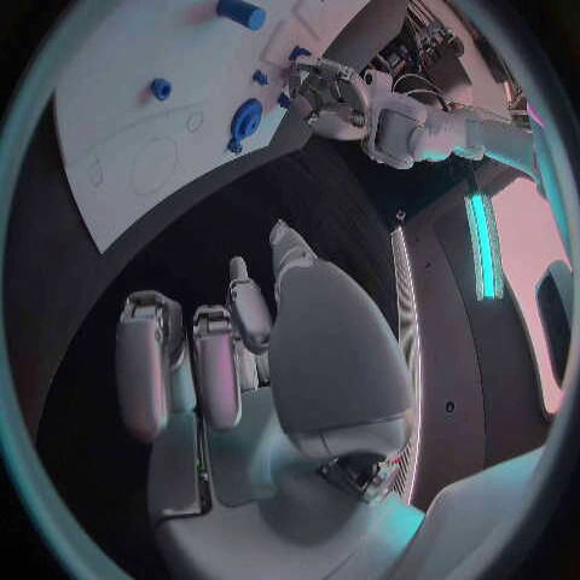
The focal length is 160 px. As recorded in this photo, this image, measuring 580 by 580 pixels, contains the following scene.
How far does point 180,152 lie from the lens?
148mm

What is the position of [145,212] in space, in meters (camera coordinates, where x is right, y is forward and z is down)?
(-0.185, 0.157, -0.082)

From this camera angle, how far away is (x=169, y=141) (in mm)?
121

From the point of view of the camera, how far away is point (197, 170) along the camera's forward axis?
205 mm

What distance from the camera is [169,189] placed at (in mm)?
175

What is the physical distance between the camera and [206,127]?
0.154 metres

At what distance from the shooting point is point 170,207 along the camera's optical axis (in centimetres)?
21.8

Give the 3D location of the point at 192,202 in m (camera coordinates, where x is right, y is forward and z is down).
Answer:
(-0.181, 0.268, -0.137)

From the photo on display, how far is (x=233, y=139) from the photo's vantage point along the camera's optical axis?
0.709 feet

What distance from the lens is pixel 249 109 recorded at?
0.583 ft

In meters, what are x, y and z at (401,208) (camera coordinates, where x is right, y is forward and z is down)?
(2.031, 2.288, -1.149)

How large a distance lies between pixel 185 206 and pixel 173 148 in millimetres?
135

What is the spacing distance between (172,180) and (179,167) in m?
0.018

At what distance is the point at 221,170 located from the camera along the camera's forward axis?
28.3 centimetres
